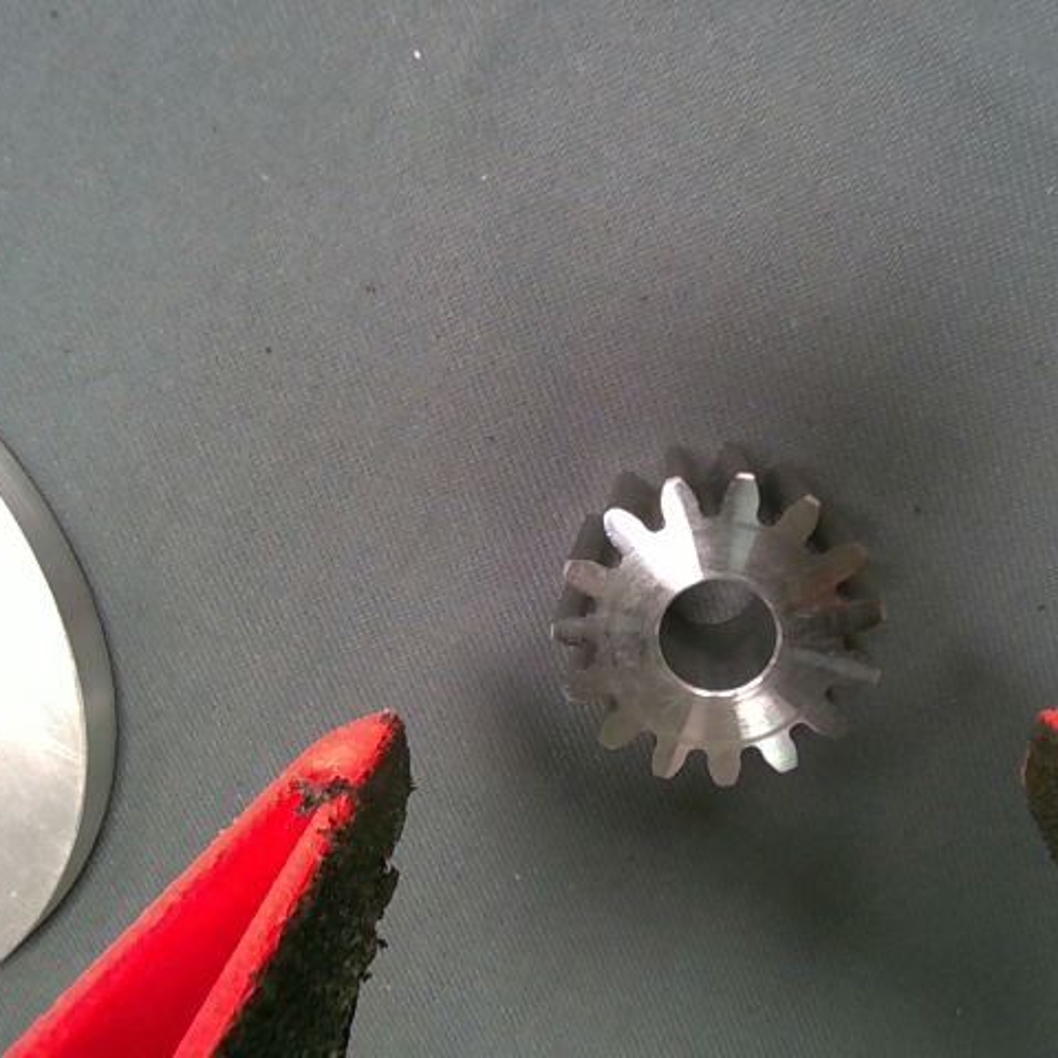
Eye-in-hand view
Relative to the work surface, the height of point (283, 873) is 6.2 cm.
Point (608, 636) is 1.9 cm above the work surface.
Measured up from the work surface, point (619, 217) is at 0.0 cm.
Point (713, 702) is 2.0 cm above the work surface.
